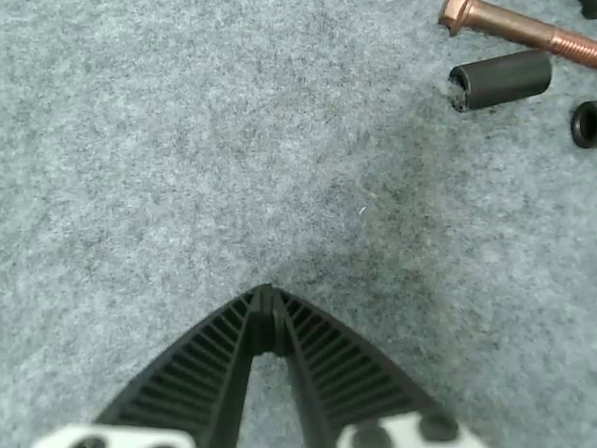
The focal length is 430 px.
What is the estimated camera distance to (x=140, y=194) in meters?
0.171

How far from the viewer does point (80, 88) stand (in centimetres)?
18.5

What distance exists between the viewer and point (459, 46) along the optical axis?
188 millimetres

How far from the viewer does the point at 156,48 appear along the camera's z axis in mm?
190

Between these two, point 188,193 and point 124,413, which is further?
point 188,193

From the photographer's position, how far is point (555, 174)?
0.558 feet

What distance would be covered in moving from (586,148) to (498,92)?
44 mm

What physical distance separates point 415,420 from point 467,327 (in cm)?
8.7

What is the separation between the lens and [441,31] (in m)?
0.190

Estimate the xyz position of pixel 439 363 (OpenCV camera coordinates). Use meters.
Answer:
(0.049, 0.049, 0.151)

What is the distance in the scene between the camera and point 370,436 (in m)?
0.073

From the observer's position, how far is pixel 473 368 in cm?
15.0

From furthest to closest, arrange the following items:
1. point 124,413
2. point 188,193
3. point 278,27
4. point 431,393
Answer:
point 278,27 > point 188,193 > point 431,393 > point 124,413

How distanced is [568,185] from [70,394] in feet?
0.655

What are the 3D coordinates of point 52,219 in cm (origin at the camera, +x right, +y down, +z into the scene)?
(-9.6, -0.2, 16.8)

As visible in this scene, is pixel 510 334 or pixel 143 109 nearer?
pixel 510 334

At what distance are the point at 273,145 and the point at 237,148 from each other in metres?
0.014

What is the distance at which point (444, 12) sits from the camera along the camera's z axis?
0.596 feet

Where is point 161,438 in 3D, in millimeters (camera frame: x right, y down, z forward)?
(-22, 35, 71)

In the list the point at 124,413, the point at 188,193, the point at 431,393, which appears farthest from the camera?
the point at 188,193

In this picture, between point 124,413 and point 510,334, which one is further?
point 510,334

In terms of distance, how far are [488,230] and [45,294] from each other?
0.548 feet

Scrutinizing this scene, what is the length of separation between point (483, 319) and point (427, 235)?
0.036 metres
